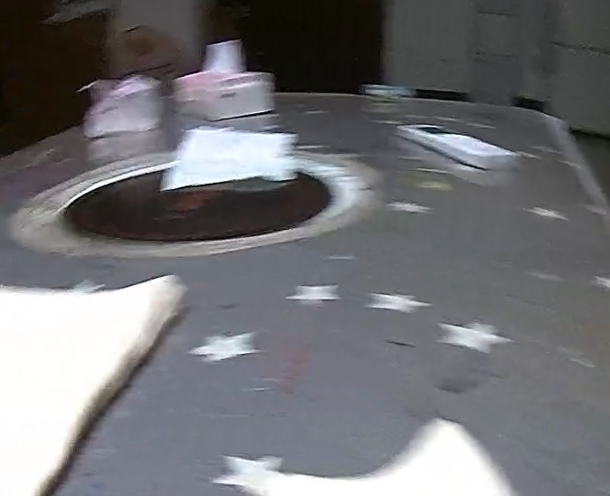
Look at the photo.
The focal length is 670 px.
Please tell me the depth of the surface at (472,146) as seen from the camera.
68.8 cm.

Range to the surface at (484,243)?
46.2 cm.

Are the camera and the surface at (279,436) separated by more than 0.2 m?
Yes.

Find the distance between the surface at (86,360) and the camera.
30.0 cm.

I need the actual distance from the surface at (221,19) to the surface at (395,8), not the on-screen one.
126.0 cm.

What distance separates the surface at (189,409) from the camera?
27.7 cm.

